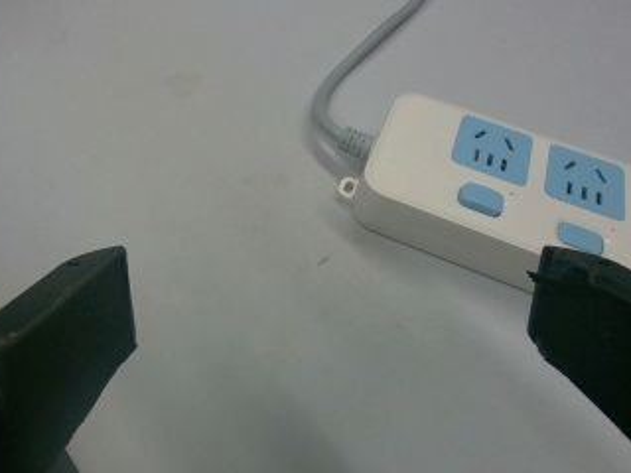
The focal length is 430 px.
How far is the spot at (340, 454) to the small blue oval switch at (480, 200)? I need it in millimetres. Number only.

114

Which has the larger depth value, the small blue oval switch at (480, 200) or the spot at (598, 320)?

small blue oval switch at (480, 200)

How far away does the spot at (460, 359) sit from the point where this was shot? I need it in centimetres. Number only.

17.7

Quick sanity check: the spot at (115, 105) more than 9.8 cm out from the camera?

Yes

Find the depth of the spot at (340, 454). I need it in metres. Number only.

0.153

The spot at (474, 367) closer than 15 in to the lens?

Yes

